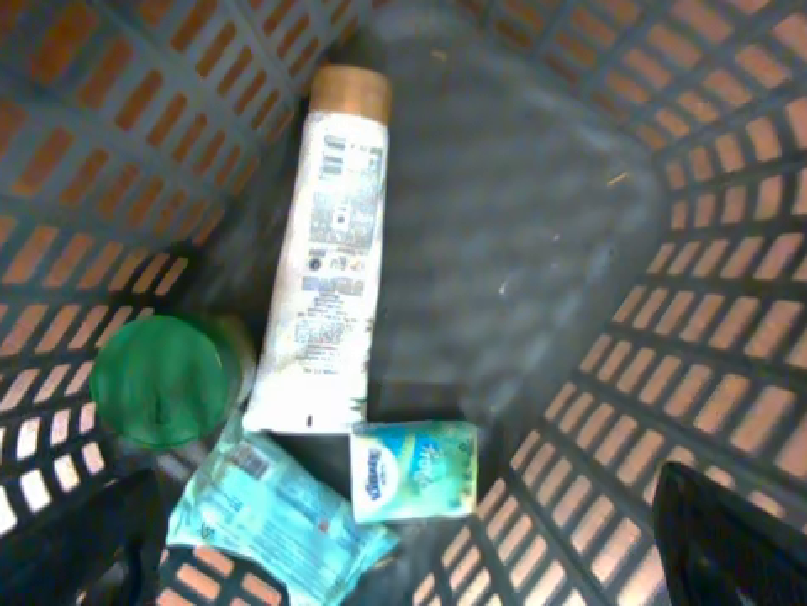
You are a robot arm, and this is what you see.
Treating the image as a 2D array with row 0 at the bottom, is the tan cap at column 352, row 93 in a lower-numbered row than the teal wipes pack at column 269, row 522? No.
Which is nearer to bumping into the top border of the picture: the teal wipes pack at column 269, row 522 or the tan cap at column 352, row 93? The tan cap.
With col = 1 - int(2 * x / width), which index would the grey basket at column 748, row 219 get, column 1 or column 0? Column 0.
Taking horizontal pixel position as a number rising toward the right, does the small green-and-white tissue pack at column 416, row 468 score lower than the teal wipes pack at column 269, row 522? No.
